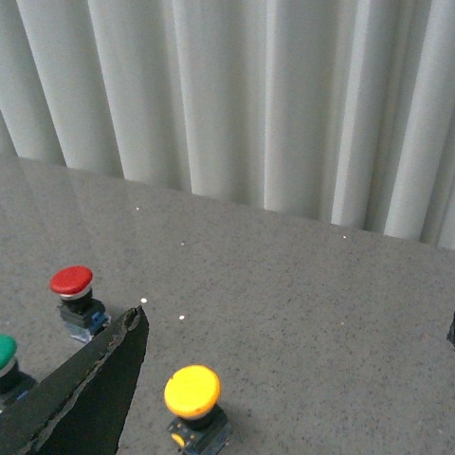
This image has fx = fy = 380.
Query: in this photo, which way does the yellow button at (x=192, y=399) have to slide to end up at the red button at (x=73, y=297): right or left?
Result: Left
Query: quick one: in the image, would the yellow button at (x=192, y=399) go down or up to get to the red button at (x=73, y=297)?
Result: Up
